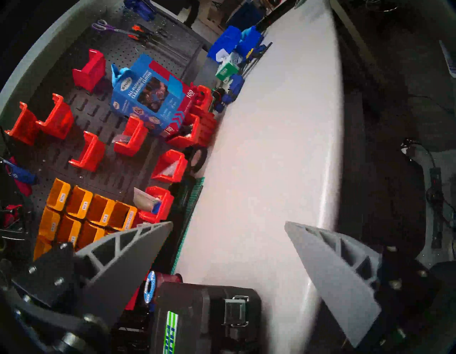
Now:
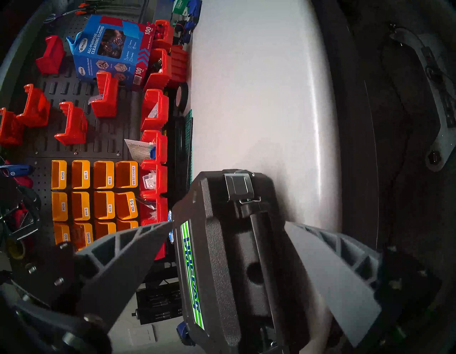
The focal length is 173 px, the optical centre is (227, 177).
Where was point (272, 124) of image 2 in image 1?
[275, 251]
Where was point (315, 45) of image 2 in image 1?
[331, 207]
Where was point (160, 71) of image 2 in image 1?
[188, 135]
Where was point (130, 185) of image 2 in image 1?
[123, 228]
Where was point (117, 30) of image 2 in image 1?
[162, 82]
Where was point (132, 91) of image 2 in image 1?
[156, 138]
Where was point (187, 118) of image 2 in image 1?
[197, 181]
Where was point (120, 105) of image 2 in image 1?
[141, 147]
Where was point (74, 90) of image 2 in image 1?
[101, 116]
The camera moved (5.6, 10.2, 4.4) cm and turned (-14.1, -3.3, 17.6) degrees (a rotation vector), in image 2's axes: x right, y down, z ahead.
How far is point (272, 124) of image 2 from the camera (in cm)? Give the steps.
Same point in image 1: (275, 251)
Lens distortion: small
Without the rotation = (275, 251) rotated by (14.1, 3.3, -17.6) degrees = (296, 188)
Disparity in y = 188 - 124 = 64 px
Pixels from centre = 188 - 177 = 11 px
Depth = (focal length × move down - pixels from centre × move ahead) / disparity = (173 × 10.2 - 11 × 4.4) / 64 = (1764.6 - 48.4) / 64 = 1716.2 / 64 = 26.8 cm
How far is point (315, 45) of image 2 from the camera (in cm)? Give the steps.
Same point in image 1: (331, 207)
Lens distortion: too large to triangulate
Depth by eye ≈ 19.3 cm
